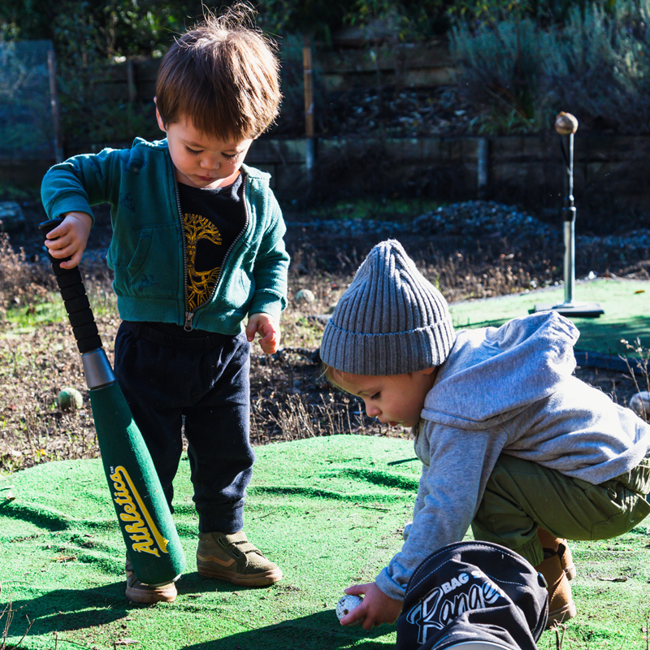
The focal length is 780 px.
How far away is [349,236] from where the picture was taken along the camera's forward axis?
10.4 m

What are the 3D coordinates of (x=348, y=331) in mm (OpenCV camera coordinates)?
(58, 17, 1880)

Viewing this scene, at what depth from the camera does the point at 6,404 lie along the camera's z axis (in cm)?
445

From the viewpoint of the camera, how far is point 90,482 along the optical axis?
3156 millimetres

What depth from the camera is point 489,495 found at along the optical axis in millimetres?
1915

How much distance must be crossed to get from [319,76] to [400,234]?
483 cm

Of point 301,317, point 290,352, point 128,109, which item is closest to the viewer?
point 290,352

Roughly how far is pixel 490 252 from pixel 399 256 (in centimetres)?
724

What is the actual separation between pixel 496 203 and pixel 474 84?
2.10 m

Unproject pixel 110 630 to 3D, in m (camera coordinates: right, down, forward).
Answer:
(-0.57, 0.81, 2.08)

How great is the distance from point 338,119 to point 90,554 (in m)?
12.1

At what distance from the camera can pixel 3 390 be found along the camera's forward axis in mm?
4688

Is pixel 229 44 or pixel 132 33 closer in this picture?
pixel 229 44

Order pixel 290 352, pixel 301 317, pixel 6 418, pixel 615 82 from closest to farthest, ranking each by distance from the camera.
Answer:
pixel 6 418 < pixel 290 352 < pixel 301 317 < pixel 615 82

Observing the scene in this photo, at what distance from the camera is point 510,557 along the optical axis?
162 centimetres

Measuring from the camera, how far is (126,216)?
7.32ft

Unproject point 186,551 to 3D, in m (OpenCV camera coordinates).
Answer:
(-0.47, 0.77, 2.64)

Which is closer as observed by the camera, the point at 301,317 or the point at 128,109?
the point at 301,317

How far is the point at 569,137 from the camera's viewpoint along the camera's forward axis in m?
5.79

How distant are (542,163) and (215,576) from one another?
398 inches

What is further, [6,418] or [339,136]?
[339,136]

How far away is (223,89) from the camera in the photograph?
2057 millimetres

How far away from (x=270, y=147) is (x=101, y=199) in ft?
36.1
